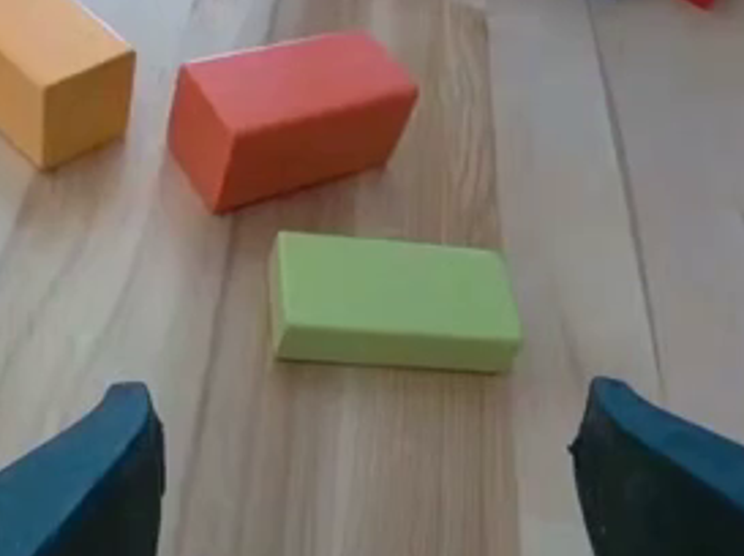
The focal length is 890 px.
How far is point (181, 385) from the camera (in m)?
0.20
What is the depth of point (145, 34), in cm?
27.7
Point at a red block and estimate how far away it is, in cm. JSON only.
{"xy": [292, 118], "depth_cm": 22.5}
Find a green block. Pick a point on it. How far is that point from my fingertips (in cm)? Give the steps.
Where the fingertips would meet: pixel (367, 432), depth ≈ 11.0 cm
Green block: pixel (393, 303), depth ≈ 21.3 cm
Forward = object depth - fingertip depth = 21.3 - 11.0 = 10.3 cm
Right of the fingertips ≈ 1.6 cm
Down from the fingertips ≈ -1.3 cm
Straight-line distance = sqrt(forward^2 + right^2 + down^2) = sqrt(10.3^2 + 1.6^2 + (-1.3)^2) = 10.5 cm
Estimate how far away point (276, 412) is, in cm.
20.5
